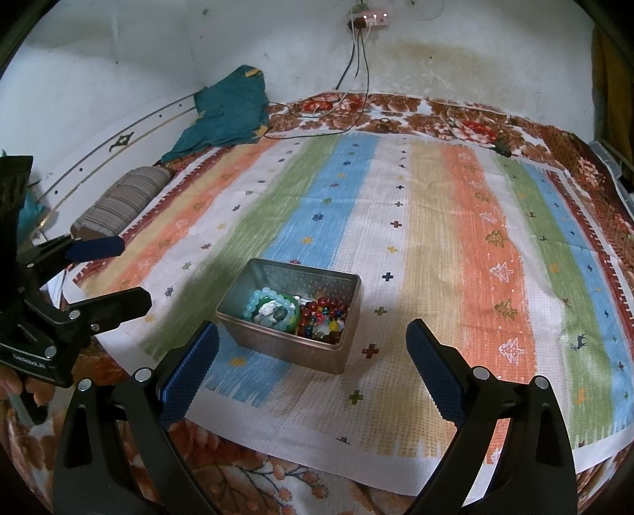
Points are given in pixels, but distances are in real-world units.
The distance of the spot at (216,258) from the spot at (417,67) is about 41in.
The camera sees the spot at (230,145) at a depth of 33in.
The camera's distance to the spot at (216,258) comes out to 16in.
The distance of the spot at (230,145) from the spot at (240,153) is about 5in.
